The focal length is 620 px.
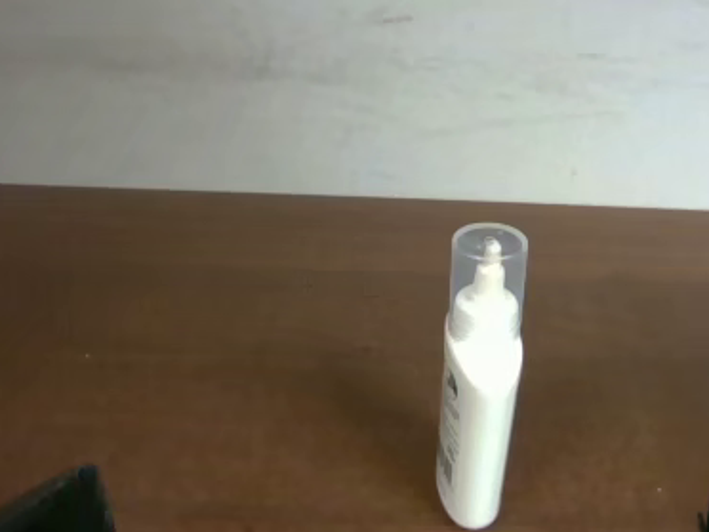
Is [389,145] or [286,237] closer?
[286,237]

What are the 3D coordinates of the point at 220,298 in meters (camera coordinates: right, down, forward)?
(-0.097, 0.024, 0.468)

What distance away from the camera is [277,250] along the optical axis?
53.0cm

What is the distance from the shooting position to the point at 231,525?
0.958 ft

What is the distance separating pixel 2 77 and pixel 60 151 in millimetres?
80

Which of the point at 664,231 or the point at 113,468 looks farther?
the point at 664,231

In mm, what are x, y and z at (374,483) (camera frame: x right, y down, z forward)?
(11, 109, 310)

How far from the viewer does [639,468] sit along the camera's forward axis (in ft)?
1.015

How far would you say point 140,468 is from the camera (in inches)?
12.80

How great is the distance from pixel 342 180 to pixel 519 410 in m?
0.337

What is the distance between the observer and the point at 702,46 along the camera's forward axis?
0.521 metres

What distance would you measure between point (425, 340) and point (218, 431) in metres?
0.147

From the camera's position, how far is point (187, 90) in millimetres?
596

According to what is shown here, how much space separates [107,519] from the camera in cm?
10.0

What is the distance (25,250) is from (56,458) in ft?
0.856

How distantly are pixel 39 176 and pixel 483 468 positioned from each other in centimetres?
57.4

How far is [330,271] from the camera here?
0.499 metres

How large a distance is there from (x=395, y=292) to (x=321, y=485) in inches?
7.37

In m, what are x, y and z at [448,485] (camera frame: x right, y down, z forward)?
(0.043, 0.100, 0.278)

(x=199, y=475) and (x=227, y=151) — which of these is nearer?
(x=199, y=475)

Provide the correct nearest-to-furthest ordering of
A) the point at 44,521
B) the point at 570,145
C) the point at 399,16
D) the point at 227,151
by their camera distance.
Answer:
the point at 44,521
the point at 399,16
the point at 570,145
the point at 227,151

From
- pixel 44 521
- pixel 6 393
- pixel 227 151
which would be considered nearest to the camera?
pixel 44 521

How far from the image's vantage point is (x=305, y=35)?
0.559 m
